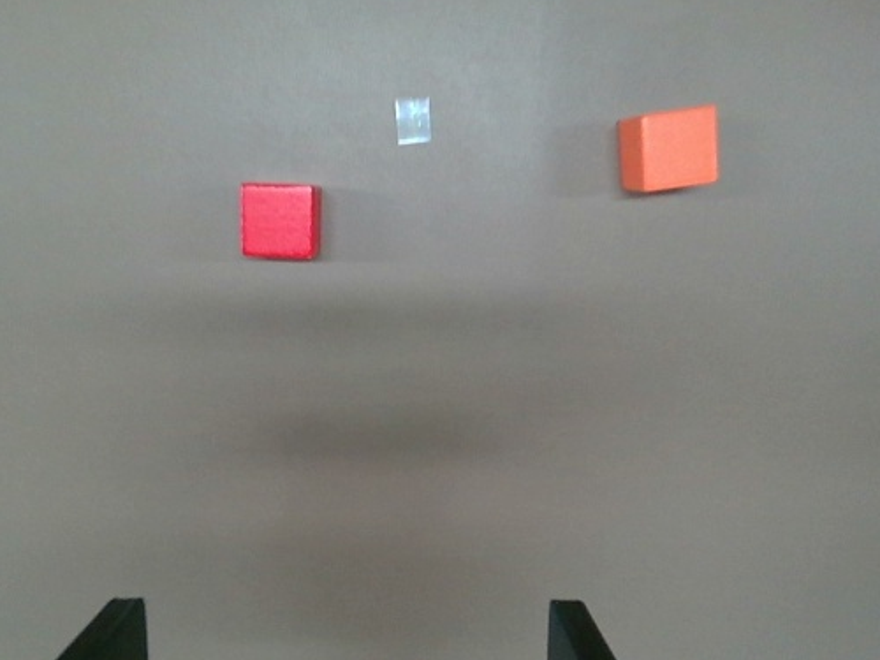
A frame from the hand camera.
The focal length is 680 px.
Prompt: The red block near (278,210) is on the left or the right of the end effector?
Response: left

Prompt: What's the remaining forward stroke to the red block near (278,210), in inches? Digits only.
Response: 11.7

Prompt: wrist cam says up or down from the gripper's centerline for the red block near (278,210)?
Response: up

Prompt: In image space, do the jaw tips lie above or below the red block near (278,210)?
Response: below

